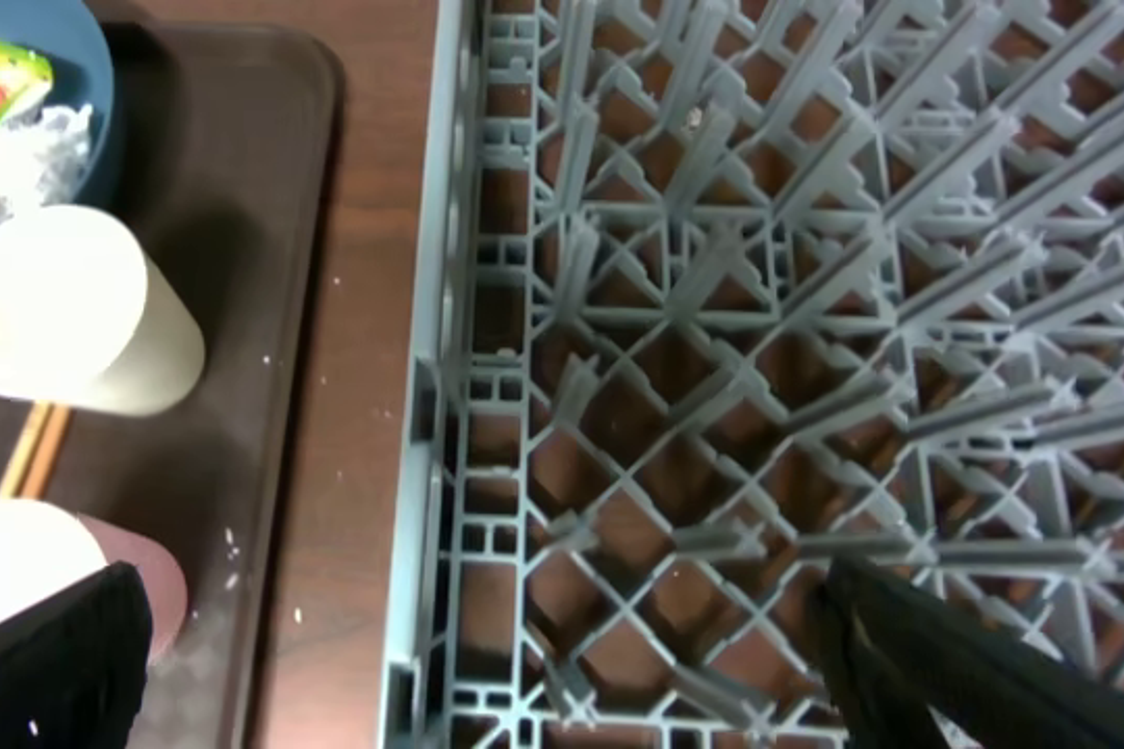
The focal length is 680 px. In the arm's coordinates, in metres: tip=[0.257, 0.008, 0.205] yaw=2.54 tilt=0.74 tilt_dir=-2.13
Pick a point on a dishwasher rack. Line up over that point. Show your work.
Dishwasher rack: at (685, 375)
Where the gripper would land: (489, 599)
Error right in the picture: about 0.093 m
Error up in the picture: about 0.100 m
Picture right, in the arm's axes = (cos(yaw), sin(yaw)) = (cos(2.54), sin(2.54)) = (-0.824, 0.566)
Picture up, in the arm's axes = (-sin(yaw), cos(yaw)) = (-0.566, -0.824)
Move = error right * picture right + error up * picture up = 0.093 * (-0.824, 0.566) + 0.100 * (-0.566, -0.824) = (-0.133, -0.030) m
Goal = tip + move = (0.257, 0.008) + (-0.133, -0.030) = (0.124, -0.022) m
Length of the move = sqrt((-0.133)^2 + (-0.030)^2) = 0.136 m
Lined up before moving (within 0.02 m)? 0.136 >= 0.02, so no
